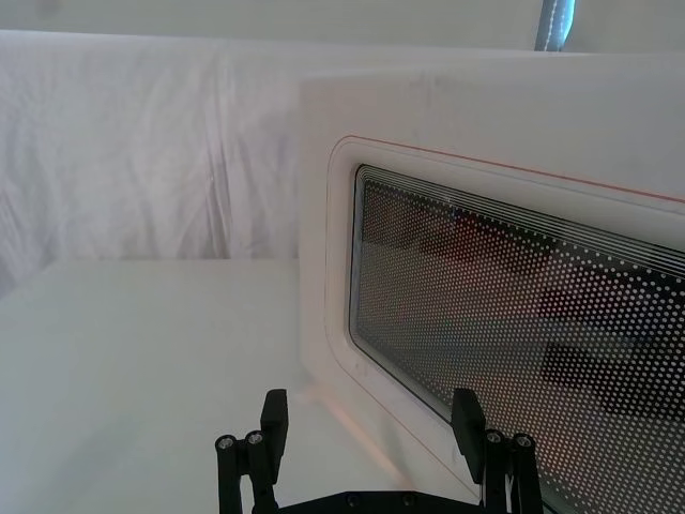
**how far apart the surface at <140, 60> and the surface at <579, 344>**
25.3 in

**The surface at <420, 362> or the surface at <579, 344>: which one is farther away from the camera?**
The surface at <420, 362>

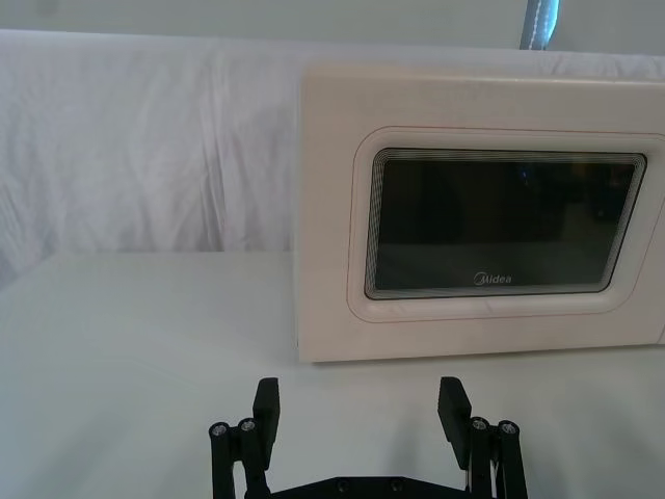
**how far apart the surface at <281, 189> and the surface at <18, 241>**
17.0 in

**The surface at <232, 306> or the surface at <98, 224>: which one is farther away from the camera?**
The surface at <98, 224>

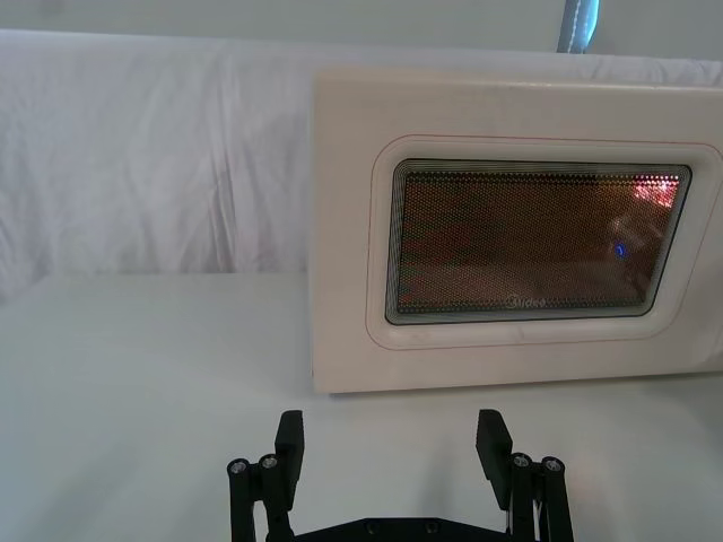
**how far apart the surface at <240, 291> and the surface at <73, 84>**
13.8 in

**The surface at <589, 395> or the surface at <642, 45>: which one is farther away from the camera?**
The surface at <642, 45>

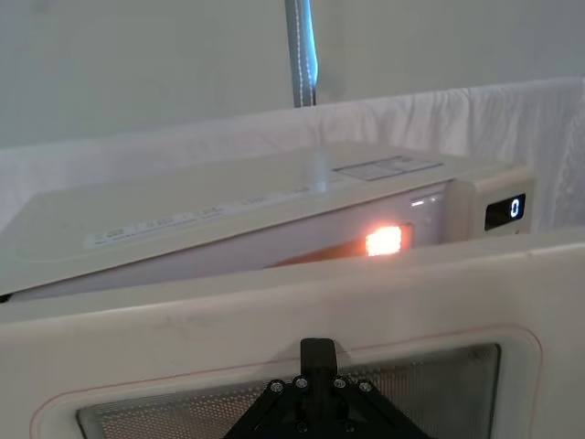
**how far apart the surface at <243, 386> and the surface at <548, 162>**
39.6 in

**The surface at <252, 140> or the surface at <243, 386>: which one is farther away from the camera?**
The surface at <252, 140>

